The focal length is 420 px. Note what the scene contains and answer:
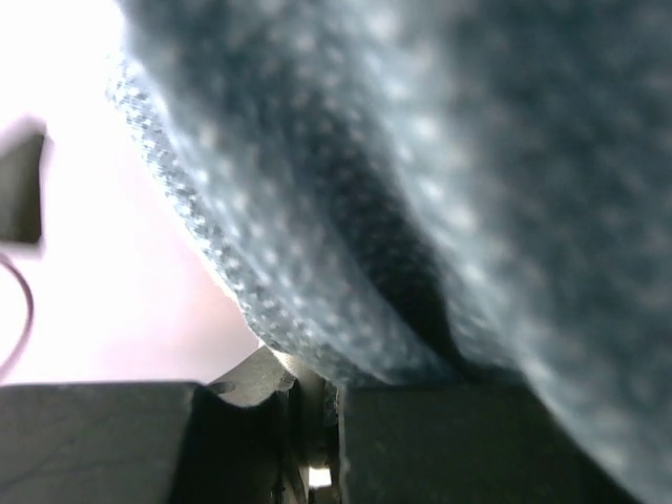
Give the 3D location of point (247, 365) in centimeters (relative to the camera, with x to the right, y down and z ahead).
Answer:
(-2.0, 2.5, 8.2)

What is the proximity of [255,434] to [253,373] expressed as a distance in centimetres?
3.7

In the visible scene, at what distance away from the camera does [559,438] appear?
27mm

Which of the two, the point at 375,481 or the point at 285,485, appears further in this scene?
the point at 285,485

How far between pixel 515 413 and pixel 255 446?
0.029 metres

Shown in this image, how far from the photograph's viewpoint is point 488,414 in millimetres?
29

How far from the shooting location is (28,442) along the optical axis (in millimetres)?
27

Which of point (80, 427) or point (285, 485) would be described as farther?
point (285, 485)

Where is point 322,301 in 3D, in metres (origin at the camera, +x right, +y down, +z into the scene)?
(-0.003, 0.010, 0.070)

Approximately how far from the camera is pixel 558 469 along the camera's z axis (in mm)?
26

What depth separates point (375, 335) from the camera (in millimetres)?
71

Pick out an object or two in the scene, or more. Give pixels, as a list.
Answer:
- pillowcase (420, 158)

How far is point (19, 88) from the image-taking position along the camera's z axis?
41.7 centimetres

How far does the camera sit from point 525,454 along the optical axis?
1.10 inches

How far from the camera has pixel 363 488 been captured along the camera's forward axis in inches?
1.21

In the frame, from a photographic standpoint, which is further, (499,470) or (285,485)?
(285,485)

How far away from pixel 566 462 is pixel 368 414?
0.013 m
